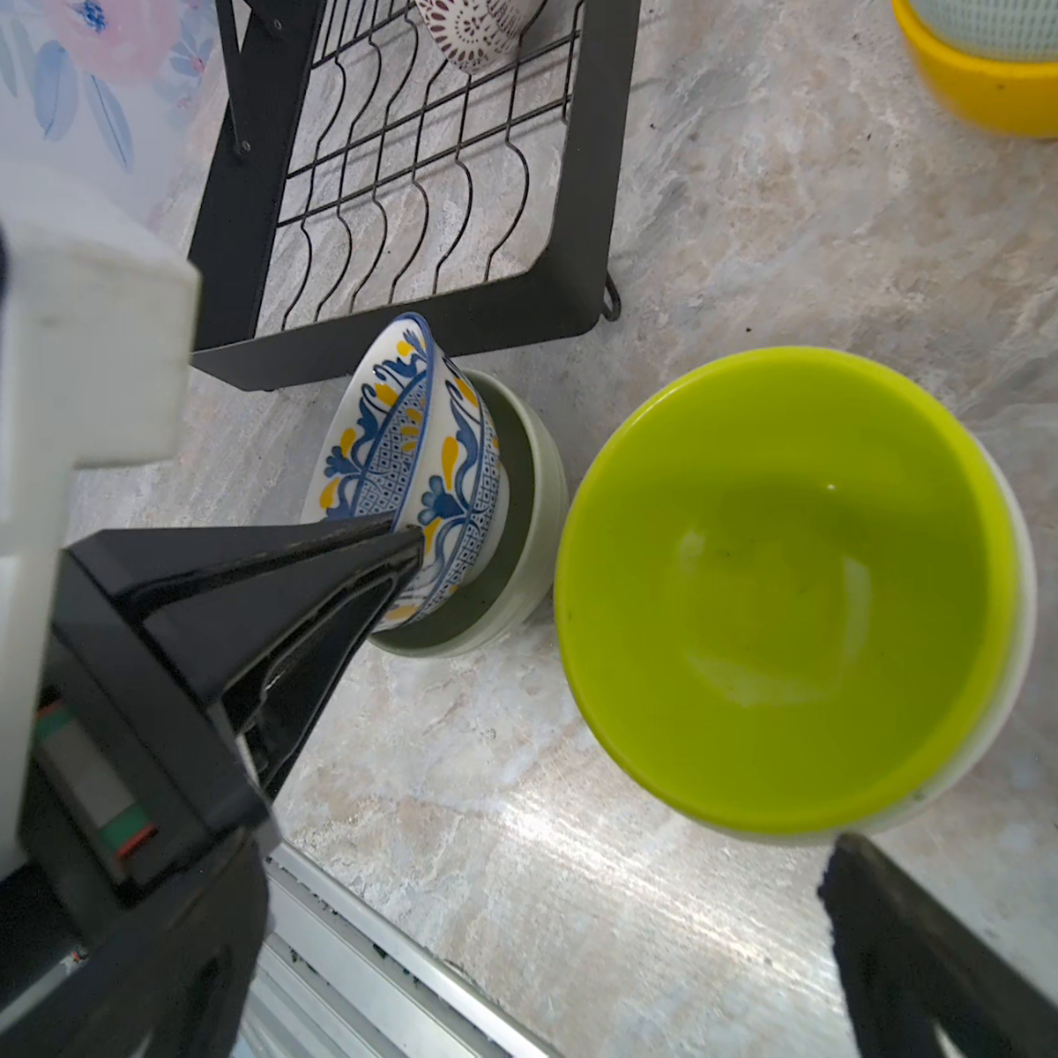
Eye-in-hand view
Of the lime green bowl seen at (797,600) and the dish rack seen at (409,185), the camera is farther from the dish rack.
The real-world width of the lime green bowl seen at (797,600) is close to 12 centimeters.
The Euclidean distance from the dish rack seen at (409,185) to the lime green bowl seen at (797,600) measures 36 centimeters.
